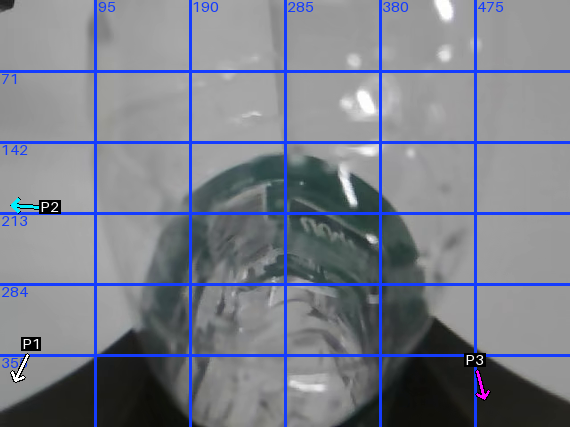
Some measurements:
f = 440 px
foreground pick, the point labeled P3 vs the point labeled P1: the point labeled P3
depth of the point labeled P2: 32.2 cm
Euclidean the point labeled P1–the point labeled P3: 33.2 cm
